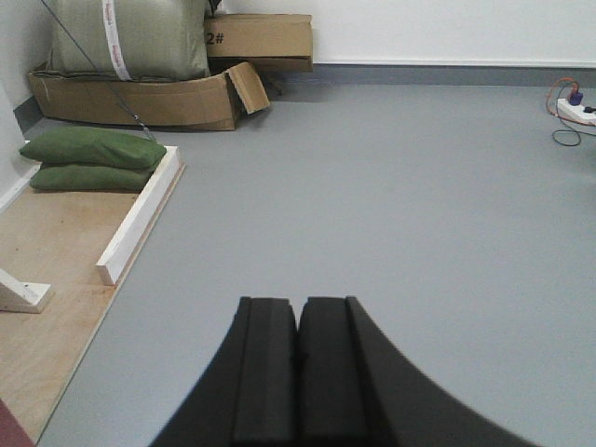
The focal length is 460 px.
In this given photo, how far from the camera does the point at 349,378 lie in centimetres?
11.0

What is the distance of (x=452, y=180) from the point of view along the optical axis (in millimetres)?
1754

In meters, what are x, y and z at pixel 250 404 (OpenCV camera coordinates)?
(-0.010, 0.040, 0.096)

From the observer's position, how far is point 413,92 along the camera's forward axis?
94.57 inches

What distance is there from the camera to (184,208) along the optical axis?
1.657m

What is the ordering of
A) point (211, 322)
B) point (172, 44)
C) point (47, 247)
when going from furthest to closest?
point (172, 44) > point (47, 247) > point (211, 322)

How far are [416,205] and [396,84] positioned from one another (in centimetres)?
108.4

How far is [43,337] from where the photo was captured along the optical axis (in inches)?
47.35

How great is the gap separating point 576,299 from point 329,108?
1.387 meters

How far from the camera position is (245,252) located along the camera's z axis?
1459 millimetres

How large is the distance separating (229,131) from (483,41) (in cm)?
134.8

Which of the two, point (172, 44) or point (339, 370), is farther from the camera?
point (172, 44)

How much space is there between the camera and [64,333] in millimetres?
1212

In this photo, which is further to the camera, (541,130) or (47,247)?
(541,130)

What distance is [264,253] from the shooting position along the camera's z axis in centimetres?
145.3

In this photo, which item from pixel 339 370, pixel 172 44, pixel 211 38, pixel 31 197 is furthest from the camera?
pixel 211 38

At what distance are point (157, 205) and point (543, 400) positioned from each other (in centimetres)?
127.6

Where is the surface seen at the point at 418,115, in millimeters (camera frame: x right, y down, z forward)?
(573, -443, 2189)

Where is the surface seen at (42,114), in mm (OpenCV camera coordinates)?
(-1241, -465, 2266)

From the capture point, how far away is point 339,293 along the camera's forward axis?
50.19 inches

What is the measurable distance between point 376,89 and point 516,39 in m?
0.712

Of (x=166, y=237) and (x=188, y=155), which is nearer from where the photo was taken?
(x=166, y=237)

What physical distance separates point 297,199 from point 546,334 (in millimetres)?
878
